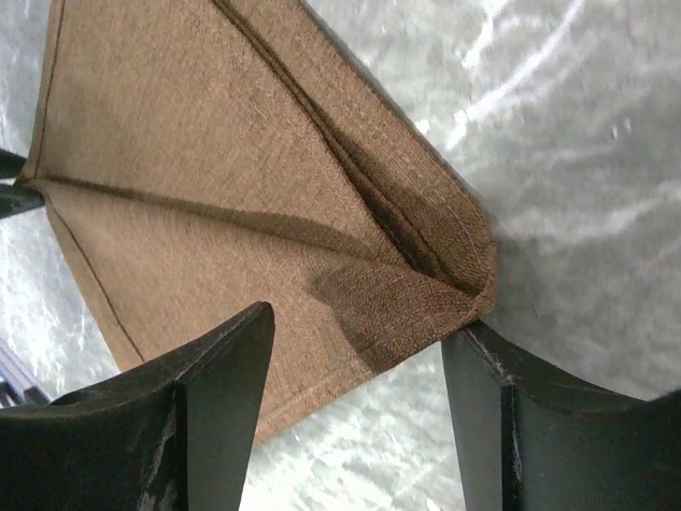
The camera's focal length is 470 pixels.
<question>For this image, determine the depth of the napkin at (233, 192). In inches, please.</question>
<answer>Somewhere near 7.9 inches.</answer>
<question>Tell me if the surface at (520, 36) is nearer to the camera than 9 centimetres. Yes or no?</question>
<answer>No</answer>
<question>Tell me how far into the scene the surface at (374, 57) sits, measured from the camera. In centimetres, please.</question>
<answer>About 14.2 centimetres from the camera.</answer>
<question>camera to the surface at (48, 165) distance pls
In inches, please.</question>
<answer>The camera is 12.3 inches from the surface at (48, 165).</answer>
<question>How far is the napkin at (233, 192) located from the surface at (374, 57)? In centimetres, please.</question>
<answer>approx 8.7 centimetres</answer>
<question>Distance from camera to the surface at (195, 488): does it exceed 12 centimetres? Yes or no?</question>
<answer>No</answer>
